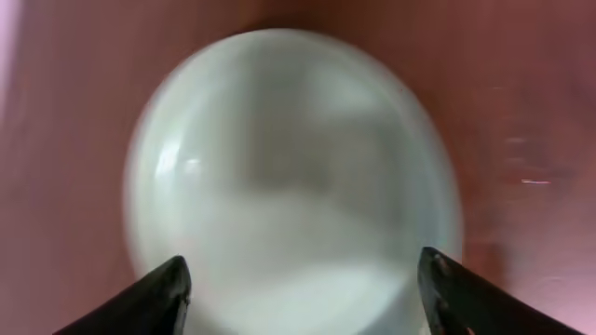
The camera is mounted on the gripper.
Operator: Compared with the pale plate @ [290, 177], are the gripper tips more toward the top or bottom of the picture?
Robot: The gripper tips are closer to the bottom edge than the pale plate @ [290, 177].
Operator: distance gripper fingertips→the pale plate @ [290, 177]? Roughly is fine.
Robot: Close to 0.08 meters.
